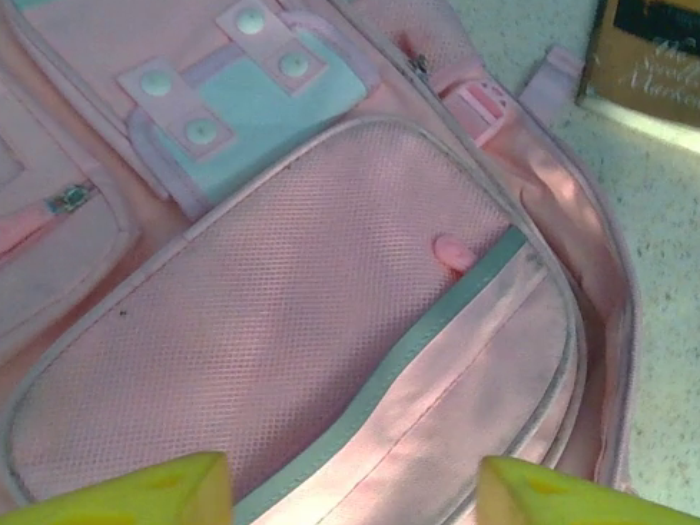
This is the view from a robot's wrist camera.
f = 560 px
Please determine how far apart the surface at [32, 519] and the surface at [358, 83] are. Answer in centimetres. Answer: The distance is about 24.8 cm.
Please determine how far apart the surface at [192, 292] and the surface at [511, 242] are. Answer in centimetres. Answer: The distance is about 13.9 cm.
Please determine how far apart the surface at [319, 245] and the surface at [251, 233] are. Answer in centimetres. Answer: The distance is about 2.9 cm.
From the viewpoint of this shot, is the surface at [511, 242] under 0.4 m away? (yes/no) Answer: Yes
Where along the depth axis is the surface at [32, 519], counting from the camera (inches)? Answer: That's 2.6 in.
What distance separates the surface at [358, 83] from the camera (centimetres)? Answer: Roughly 27.9 cm from the viewpoint.
